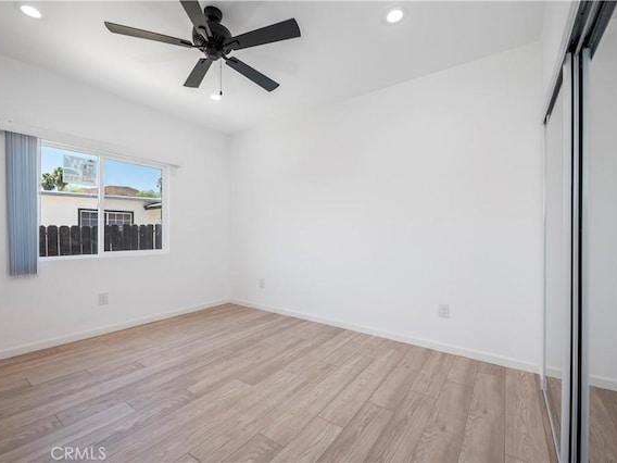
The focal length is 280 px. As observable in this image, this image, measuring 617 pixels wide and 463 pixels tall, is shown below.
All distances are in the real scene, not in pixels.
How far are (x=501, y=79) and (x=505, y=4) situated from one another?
67 cm

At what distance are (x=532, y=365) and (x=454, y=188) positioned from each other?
1603 mm

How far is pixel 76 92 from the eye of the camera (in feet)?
9.54

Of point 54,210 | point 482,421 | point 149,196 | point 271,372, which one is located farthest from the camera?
point 149,196

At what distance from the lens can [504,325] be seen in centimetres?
248

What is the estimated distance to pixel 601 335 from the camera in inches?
38.6

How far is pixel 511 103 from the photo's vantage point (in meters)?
2.46

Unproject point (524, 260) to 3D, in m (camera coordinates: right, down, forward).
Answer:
(1.79, 0.24, 2.41)

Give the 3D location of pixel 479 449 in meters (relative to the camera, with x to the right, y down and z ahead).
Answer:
(0.90, 1.15, 1.52)

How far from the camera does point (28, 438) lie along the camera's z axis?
1.51 meters

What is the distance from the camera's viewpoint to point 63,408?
1782 mm

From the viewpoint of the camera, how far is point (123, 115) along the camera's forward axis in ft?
10.8

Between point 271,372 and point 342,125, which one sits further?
point 342,125

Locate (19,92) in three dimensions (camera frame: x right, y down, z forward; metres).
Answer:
(-2.72, -1.30, 2.55)

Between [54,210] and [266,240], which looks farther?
[266,240]

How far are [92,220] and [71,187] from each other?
1.32ft

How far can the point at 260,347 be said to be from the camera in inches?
110

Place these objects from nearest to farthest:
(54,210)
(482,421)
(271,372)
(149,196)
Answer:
1. (482,421)
2. (271,372)
3. (54,210)
4. (149,196)

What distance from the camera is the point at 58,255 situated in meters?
2.87

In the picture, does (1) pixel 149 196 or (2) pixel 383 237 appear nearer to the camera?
(2) pixel 383 237

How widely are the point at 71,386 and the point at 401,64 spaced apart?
3.83m

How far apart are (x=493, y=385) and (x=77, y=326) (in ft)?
12.8

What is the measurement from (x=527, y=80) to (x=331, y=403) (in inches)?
117
